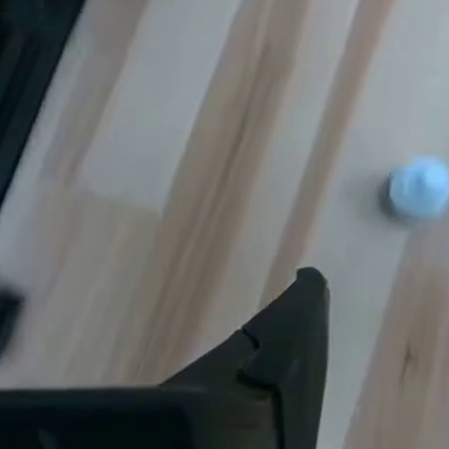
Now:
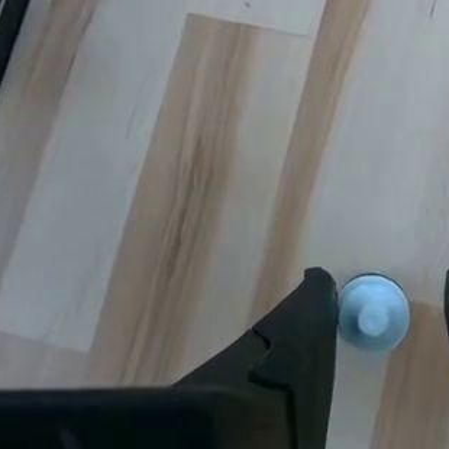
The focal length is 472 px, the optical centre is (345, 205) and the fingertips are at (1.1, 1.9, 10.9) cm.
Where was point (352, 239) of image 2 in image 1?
[388, 142]
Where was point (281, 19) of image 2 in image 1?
out of view
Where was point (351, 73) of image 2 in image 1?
[394, 8]
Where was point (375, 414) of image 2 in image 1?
[397, 265]
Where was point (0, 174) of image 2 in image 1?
[88, 63]
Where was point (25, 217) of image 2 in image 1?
[110, 99]
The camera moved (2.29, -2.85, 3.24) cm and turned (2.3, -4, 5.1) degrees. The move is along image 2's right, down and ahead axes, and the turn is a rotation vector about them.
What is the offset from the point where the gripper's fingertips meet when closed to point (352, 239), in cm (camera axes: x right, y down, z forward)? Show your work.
In image 1: (388, 142)
Lens distortion: small
Corrected for the turn = (388, 142) rotated by (-2.3, 4, -5.1) degrees = (416, 156)
Disparity in y = 156 − 239 = -83 px
Pixels from centre = 156 − 205 = -49 px
Depth = (focal length × move down − pixels from centre × move ahead) / disparity = (472 × (-2.85) − (-49) × 3.24) / (-83) = (-1345.2 − (-158.76)) / (-83) = -1186.44 / (-83) = 14.3 cm
Right of the camera = (x − centre x) × depth / focal length = (352 − 345) × 14.3 / 472 = 0.2 cm
Down from the camera = (y − centre y) × depth / focal length = (239 − 205) × 14.3 / 472 = 1.0 cm
From the fingertips = (right, down, depth) − fingertips = (0.2, 1.0, 14.3) − (1.1, 1.9, 10.9) = (-0.9, -0.9, 3.4) cm
Between the fingers? no
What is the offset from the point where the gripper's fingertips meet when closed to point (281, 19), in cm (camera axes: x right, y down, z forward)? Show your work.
In image 1: out of view, so can't triangulate
Depth ≈ 15.1 cm
Right of the camera = (x − centre x) × depth / focal length = (281 − 345) × 15.1 / 472 = -2.0 cm
Down from the camera = (y − centre y) × depth / focal length = (19 − 205) × 15.1 / 472 = -6.0 cm
From the fingertips = (right, down, depth) − fingertips = (-2.0, -6.0, 15.1) − (1.1, 1.9, 10.9) = (-3.1, -7.9, 4.2) cm
Between the fingers? no
